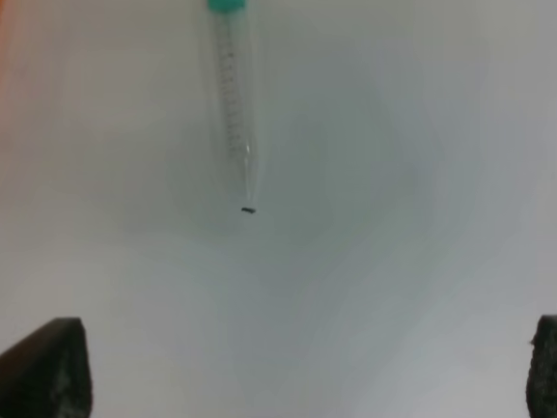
Q: What is the Euclidean distance between pixel (297, 17) and pixel (520, 271) (centimeters)? No need to be exact. Digits only.
A: 19
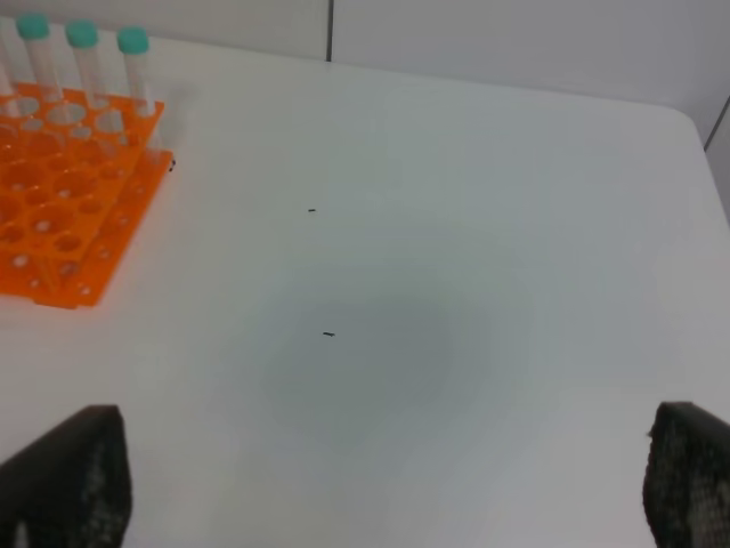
Q: What is the Euclidean distance between pixel (11, 128) and pixel (17, 80) (centimeters)? No need to be exact. Digits only.
A: 7
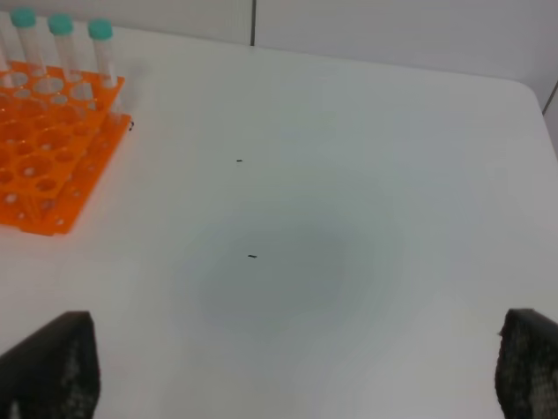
Q: What is the Euclidean distance between pixel (163, 98) and pixel (509, 221) (centimeters)? No need to be exact. Digits only.
A: 40
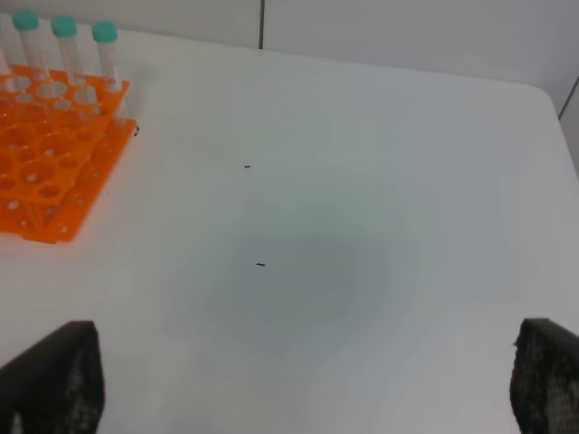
Q: What is the Euclidean distance between pixel (363, 171) and pixel (278, 208) (centimeters)? No need to be exact. Digits only.
A: 11
